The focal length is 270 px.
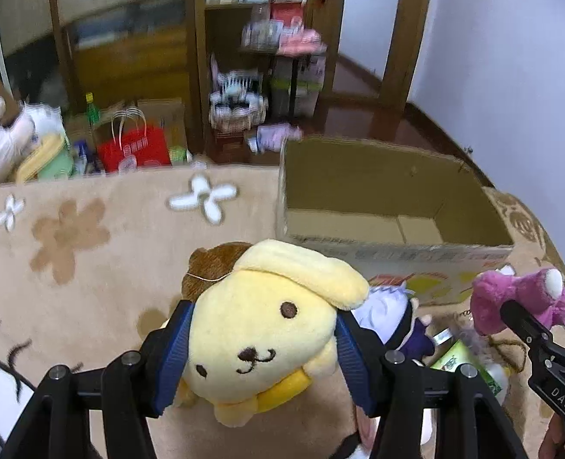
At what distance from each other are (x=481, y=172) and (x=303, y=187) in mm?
1523

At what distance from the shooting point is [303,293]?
10.0cm

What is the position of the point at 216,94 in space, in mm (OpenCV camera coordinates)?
(-299, -641, 1122)

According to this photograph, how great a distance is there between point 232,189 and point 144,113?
0.954m

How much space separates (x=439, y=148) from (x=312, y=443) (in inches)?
75.79

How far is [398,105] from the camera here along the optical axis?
6.141 feet

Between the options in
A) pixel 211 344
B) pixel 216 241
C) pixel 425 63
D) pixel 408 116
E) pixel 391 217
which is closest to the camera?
pixel 211 344

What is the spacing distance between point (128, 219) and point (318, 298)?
1.036 feet

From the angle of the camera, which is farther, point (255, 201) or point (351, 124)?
point (351, 124)

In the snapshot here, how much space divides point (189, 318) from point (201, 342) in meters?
0.011

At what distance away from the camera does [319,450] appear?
0.549 feet

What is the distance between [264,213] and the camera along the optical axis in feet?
1.128

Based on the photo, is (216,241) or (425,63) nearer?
(216,241)

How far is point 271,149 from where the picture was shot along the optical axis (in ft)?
3.500

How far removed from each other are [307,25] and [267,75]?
0.527 m

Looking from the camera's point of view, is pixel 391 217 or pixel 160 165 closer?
pixel 391 217

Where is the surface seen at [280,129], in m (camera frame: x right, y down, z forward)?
(-0.002, -0.452, 1.151)

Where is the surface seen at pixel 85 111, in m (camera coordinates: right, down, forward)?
(-1.056, -0.660, 1.052)

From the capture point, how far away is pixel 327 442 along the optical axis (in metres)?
0.173

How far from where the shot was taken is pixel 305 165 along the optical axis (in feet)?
0.974

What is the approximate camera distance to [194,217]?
33.0 cm

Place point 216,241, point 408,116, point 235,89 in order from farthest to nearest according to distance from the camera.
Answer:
point 408,116, point 235,89, point 216,241

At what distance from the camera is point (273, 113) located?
4.798 ft
